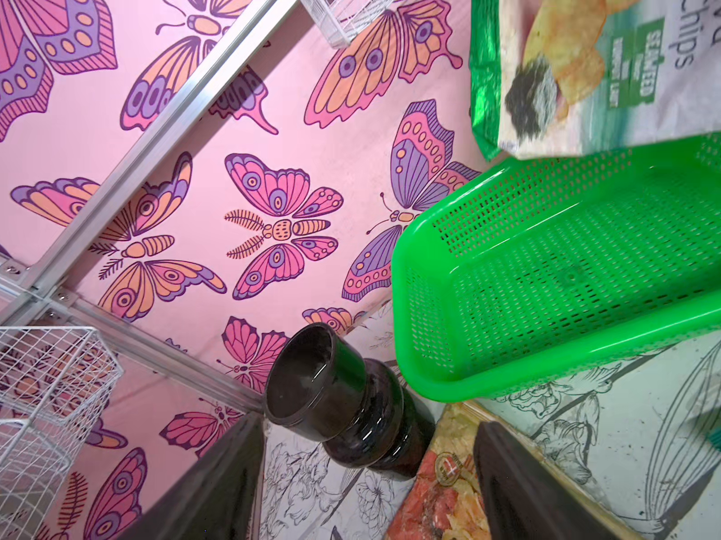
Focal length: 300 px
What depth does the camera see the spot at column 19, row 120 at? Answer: 37.2 cm
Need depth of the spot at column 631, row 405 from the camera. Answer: 25.0 cm
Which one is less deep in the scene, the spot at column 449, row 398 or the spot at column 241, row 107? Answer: The spot at column 449, row 398
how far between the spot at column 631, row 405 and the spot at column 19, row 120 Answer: 70.3 cm
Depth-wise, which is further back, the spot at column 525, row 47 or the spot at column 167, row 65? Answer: The spot at column 167, row 65
